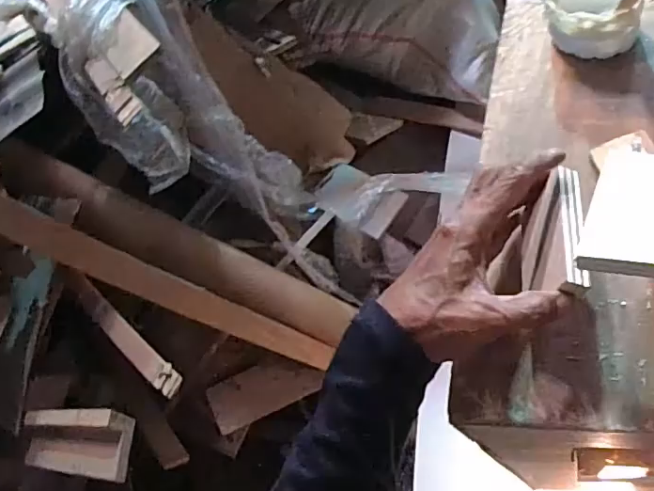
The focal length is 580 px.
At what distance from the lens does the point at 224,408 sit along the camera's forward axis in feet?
4.44

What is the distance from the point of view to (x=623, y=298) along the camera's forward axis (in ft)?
1.16

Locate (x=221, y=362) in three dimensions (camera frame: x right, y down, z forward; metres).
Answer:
(-0.264, 0.261, 1.374)

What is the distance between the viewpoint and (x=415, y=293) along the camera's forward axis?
32.2cm

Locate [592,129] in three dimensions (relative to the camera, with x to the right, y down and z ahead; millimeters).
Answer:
(204, -99, 425)

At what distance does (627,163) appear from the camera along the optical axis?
0.30 meters

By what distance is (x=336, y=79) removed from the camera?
1676 mm

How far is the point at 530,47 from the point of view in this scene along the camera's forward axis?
49.4 cm

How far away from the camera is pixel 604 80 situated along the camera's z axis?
446mm

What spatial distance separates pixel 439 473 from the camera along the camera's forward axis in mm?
1136

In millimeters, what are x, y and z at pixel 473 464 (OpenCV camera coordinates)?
(293, 456, 1115)

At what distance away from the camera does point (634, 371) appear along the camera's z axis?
32.8cm
